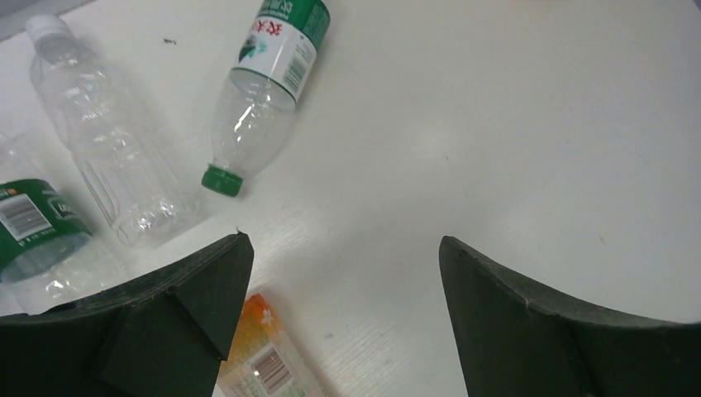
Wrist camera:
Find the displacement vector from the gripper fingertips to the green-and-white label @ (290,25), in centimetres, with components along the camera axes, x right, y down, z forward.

(-5.1, -16.8, 15.4)

